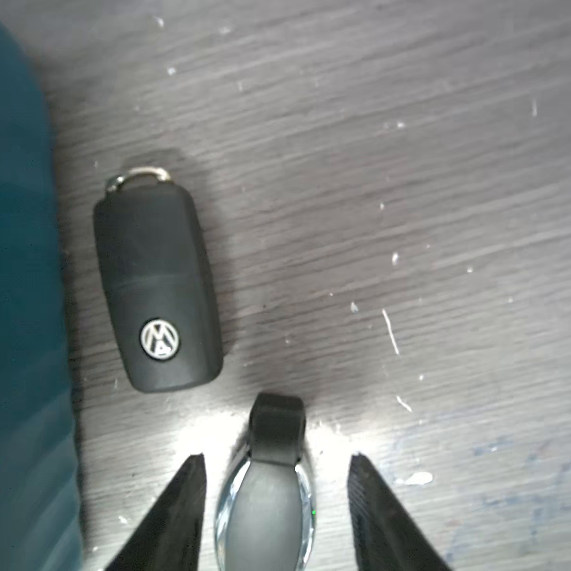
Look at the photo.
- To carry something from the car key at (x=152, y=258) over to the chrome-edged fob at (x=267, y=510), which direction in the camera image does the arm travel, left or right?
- right
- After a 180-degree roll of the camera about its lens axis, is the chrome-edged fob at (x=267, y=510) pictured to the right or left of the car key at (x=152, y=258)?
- left
